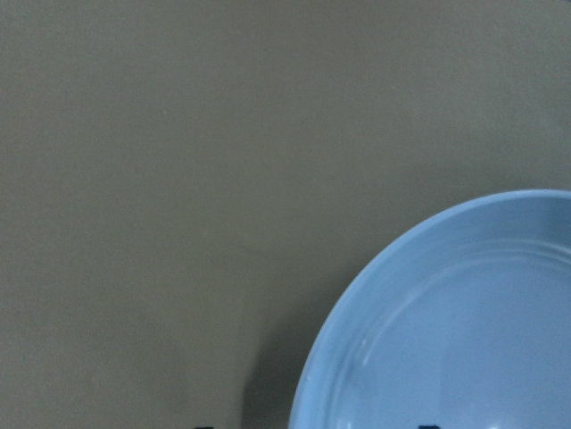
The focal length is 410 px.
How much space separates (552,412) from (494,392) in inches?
1.01

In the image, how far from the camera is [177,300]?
166 millimetres

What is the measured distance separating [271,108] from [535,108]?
122 mm

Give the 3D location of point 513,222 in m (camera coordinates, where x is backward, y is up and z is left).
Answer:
(-0.163, -0.002, -0.090)

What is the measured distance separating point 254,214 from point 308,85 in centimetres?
6.1

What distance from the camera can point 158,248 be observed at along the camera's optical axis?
0.167 metres

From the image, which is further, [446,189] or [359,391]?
[446,189]

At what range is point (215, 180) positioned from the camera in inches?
6.79

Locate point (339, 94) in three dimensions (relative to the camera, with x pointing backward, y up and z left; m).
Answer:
(-0.182, 0.054, -0.023)

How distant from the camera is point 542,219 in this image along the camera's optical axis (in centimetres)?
16.3

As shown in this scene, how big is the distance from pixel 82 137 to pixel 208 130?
0.166ft

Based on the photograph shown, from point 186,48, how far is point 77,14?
1.86 inches

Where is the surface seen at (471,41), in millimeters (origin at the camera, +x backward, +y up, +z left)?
(-191, 81, -86)

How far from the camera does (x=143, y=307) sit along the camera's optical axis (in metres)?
0.164

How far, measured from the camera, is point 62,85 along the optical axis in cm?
16.9

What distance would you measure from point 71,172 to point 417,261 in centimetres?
14.1

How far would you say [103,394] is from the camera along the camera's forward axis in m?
0.160

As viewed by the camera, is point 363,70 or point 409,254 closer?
point 409,254

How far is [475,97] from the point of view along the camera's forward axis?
188mm

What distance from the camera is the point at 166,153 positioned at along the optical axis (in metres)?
0.171

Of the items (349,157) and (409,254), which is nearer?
(409,254)
